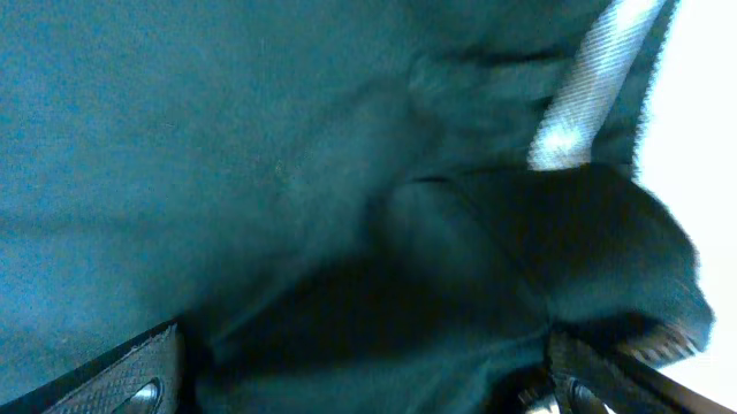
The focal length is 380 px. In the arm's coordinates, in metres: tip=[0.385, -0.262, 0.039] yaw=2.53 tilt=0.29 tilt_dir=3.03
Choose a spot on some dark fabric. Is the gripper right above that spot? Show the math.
Dark fabric: pixel (221, 125)
Where the gripper would land: (353, 308)
Error right in the picture ≈ -0.033 m
Error up in the picture ≈ 0.050 m
Picture right, in the arm's axes = (cos(yaw), sin(yaw)) = (cos(2.53), sin(2.53)) = (-0.819, 0.574)
Picture up, in the arm's axes = (-sin(yaw), cos(yaw)) = (-0.574, -0.819)
Move = error right × picture right + error up × picture up = -0.033 × (-0.819, 0.574) + 0.050 × (-0.574, -0.819) = (-0.002, -0.060) m
New position = tip + move = (0.385, -0.262) + (-0.002, -0.060) = (0.383, -0.322) m
Distance to move = √((-0.002)² + (-0.060)²) = 0.060 m
Lined up (within 0.02 m)? 0.060 ≥ 0.02, so no
